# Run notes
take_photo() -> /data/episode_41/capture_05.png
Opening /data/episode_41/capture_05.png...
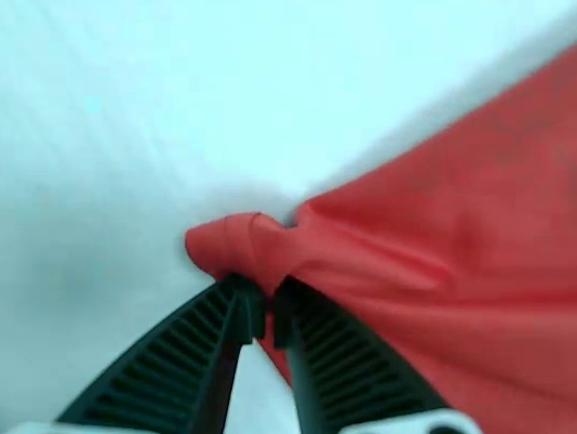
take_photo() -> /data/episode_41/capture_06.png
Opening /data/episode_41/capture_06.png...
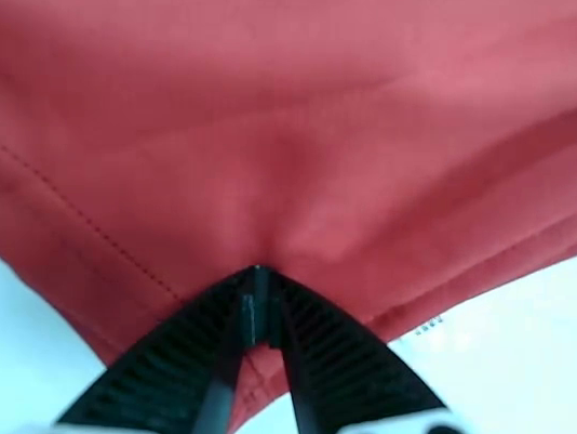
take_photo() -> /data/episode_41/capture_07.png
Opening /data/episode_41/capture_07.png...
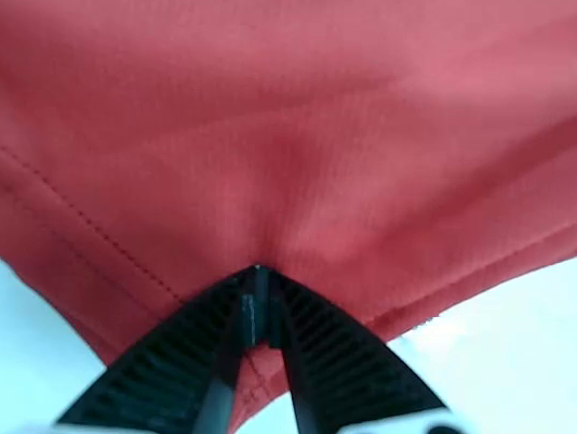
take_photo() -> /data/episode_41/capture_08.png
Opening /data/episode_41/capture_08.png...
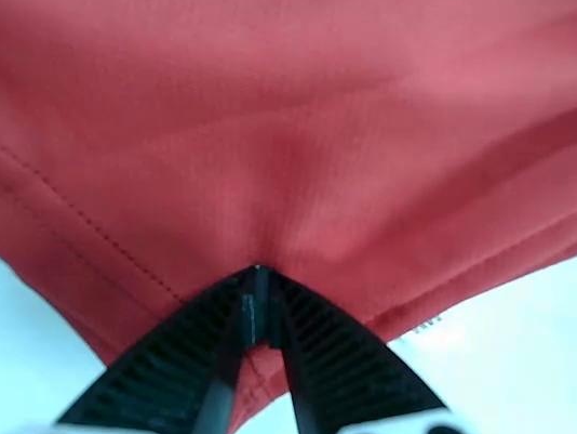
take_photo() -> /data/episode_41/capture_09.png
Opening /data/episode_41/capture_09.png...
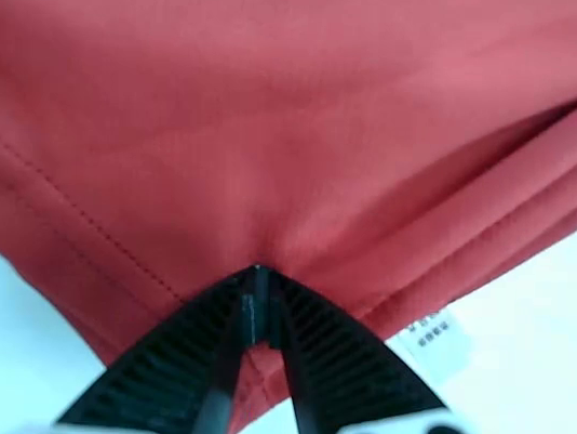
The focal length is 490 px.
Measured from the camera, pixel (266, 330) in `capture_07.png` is 12.5 cm away.
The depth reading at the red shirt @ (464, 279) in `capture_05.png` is 13.8 cm.
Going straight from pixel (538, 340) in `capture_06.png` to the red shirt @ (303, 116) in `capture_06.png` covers 8.9 cm.
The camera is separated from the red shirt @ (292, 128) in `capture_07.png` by 12.1 cm.
